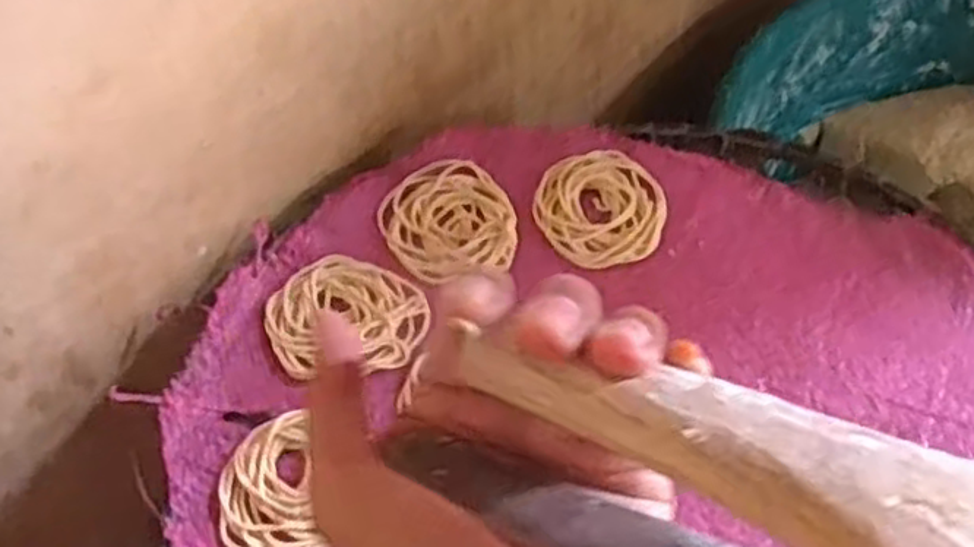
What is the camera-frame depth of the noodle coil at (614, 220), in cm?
50.1
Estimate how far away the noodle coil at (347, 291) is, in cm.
46.5
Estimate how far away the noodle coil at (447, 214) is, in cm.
49.6
